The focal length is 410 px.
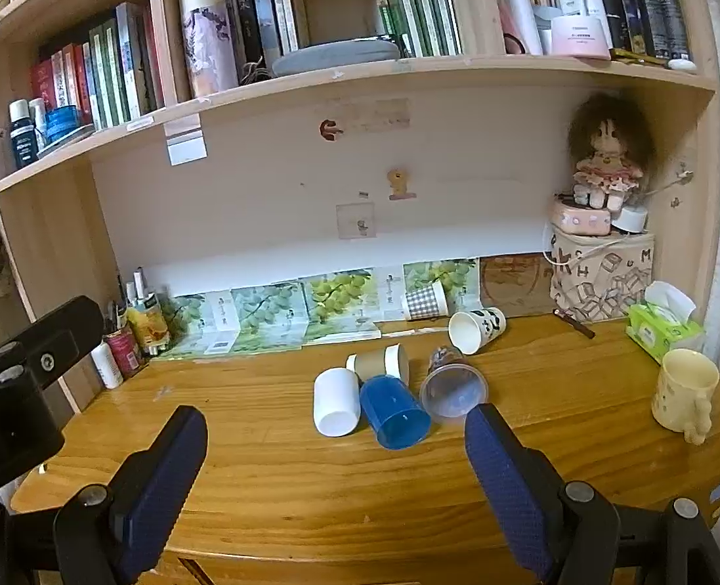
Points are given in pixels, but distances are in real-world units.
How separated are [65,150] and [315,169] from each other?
17.77 inches

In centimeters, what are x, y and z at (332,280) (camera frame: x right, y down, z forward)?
(-5.6, -2.4, 83.1)

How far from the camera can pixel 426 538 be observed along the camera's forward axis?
0.363 metres

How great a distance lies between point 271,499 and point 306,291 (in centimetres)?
47.8

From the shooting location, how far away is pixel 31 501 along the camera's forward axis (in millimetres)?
406

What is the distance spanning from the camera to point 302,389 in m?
0.646

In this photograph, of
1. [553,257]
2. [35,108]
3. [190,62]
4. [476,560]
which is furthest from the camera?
[553,257]

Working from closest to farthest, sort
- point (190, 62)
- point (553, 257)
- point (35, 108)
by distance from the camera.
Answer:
point (190, 62), point (35, 108), point (553, 257)

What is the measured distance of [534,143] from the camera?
2.322 feet

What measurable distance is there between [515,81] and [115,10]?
2.443ft

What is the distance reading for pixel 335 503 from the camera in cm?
42.5

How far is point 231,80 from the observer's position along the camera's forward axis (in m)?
0.445

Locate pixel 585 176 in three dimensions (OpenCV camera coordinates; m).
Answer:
(0.428, -0.219, 0.661)

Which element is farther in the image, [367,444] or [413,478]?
[367,444]

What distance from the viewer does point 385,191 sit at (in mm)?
759

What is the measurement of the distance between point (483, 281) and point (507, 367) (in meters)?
0.248

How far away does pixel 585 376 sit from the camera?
56.0 cm

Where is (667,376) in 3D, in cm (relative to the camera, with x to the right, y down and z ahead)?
(39.7, 10.4, 40.1)

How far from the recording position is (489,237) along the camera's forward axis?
2.584 ft

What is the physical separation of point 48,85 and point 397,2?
25.10 inches

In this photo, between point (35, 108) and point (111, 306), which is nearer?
point (35, 108)

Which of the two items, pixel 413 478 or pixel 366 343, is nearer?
pixel 413 478

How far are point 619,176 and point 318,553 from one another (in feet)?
2.463
